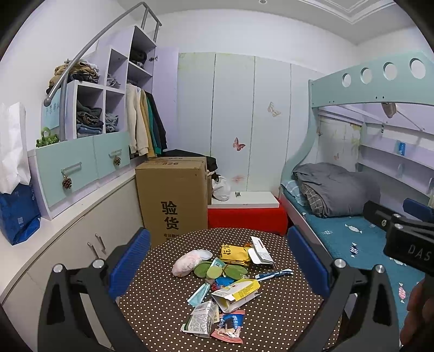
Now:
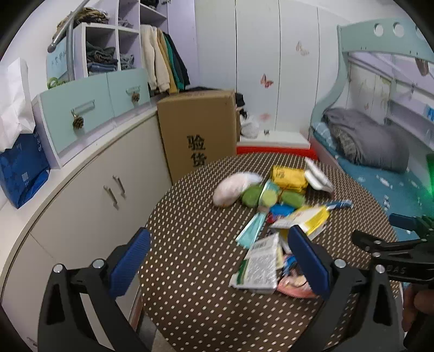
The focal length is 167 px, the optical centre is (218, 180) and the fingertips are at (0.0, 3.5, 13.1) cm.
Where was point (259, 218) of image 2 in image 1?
[205, 286]
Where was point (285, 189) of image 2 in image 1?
[230, 264]
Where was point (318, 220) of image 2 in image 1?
[247, 291]
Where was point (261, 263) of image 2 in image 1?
[198, 318]
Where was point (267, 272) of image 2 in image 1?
[201, 324]
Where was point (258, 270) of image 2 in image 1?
[196, 322]
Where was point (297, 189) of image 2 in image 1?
[241, 262]
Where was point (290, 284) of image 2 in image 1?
[222, 333]
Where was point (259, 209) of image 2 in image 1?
[206, 280]
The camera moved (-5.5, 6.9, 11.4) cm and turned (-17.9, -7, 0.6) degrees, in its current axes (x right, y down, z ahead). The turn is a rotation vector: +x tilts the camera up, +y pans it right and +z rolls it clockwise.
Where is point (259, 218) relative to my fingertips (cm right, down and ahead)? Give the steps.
In image 1: (205, 286)
Lens distortion: too large to triangulate
Depth by eye ≈ 28.1 cm
Right of the camera ≈ 7.2 cm
Down from the camera ≈ 6.5 cm
Offset = (right, down, depth) - fingertips = (7.2, 6.5, 28.1) - (0.0, 3.5, 13.1) = (7.2, 3.0, 15.0) cm
Would closing now pinch that exact spot? no
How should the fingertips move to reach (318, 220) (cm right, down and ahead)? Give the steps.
In image 1: (247, 291)
Lens distortion: too large to triangulate
Depth by eye ≈ 22.0 cm
Right of the camera ≈ 15.5 cm
Down from the camera ≈ 6.2 cm
Offset = (right, down, depth) - fingertips = (15.5, 6.2, 22.0) - (0.0, 3.5, 13.1) = (15.5, 2.7, 8.9) cm
Would closing now pinch that exact spot? no
